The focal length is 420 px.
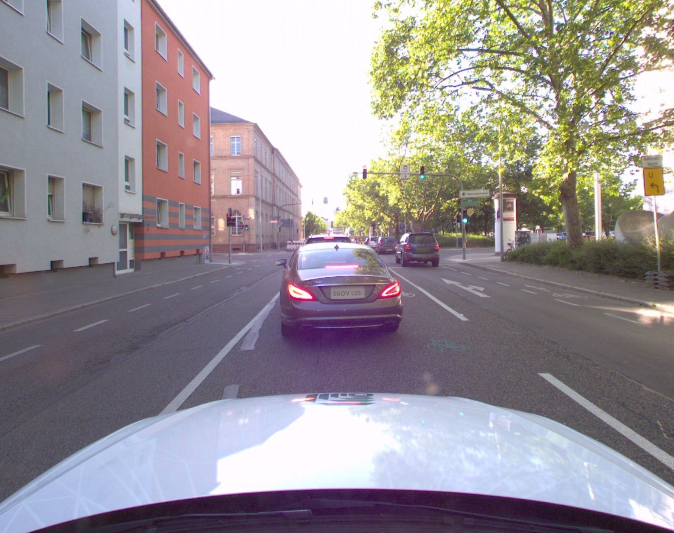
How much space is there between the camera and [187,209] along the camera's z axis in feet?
76.7

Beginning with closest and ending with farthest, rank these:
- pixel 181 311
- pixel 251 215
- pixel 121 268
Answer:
pixel 181 311 < pixel 121 268 < pixel 251 215

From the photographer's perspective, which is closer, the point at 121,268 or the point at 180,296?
the point at 180,296

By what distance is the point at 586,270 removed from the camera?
604 inches

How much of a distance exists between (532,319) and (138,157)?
16.6m

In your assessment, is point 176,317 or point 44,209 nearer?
point 176,317

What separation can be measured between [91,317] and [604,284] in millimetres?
13375

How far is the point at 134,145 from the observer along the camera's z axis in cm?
1735

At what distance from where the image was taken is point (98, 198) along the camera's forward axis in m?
14.9

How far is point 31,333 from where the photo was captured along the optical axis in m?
7.53

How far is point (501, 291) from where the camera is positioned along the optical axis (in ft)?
38.4

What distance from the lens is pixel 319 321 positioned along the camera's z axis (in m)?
5.70

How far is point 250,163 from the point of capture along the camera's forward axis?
4380 cm

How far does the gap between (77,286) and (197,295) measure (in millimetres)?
4636

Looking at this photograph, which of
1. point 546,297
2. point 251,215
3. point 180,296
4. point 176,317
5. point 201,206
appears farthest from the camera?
point 251,215

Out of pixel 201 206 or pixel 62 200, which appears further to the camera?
pixel 201 206

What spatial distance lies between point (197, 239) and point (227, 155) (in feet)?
70.5

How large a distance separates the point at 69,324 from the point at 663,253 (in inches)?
568

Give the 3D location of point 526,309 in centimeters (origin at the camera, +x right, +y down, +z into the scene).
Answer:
(391, 86, 886)

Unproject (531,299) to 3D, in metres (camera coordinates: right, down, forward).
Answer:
(4.65, 0.76, 10.23)

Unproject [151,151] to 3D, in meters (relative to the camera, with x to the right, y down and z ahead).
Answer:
(-8.54, -5.21, 18.74)

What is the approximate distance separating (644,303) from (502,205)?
19.4 m

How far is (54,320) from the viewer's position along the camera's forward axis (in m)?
8.79
